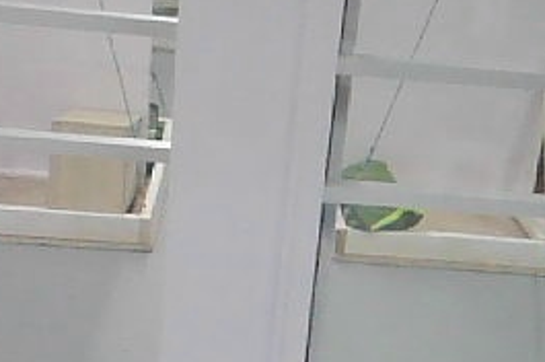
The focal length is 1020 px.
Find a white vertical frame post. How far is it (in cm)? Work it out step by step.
Pixel: (260, 124)
Edge pixels: (175, 123), (329, 135)
Size in pixels = √((329 - 175)² + (135 - 123)²) = 154 px
Real size ≈ 7.5 cm
Distance from the camera = focal length × real size / size in pixels = 1020 × 7.5 / 154 = 49.7 cm
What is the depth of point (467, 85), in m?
0.505
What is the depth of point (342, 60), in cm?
48.9
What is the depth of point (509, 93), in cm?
50.9
